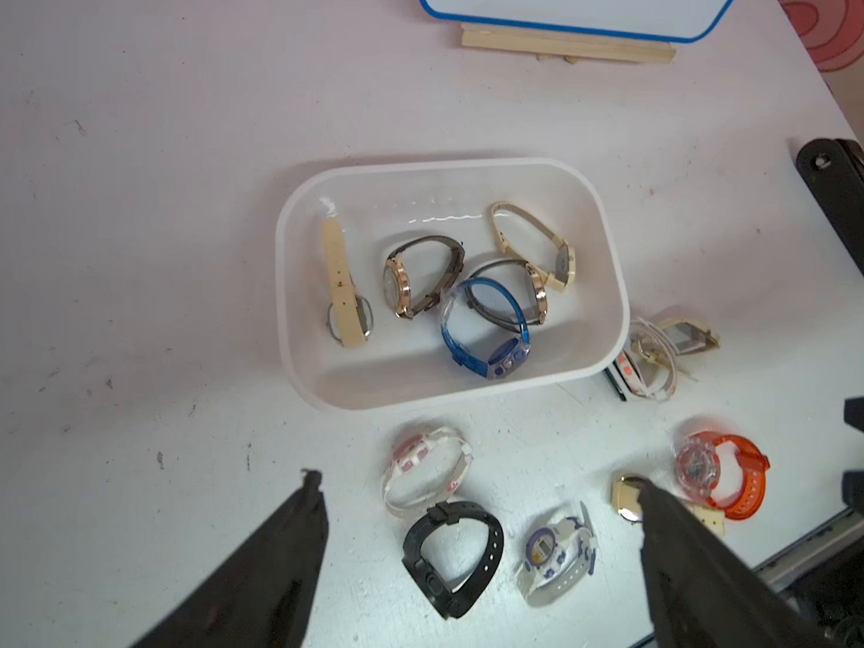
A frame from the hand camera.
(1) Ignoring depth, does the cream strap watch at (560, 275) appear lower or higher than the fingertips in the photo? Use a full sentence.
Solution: The cream strap watch at (560, 275) is higher in the photo.
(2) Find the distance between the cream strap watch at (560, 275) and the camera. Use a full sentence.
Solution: The cream strap watch at (560, 275) appears at a camera distance of 34.7 cm.
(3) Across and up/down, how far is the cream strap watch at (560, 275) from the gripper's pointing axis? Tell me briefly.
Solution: Move the gripper 7.3 cm right and 6.0 cm down.
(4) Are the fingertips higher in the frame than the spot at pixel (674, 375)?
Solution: No.
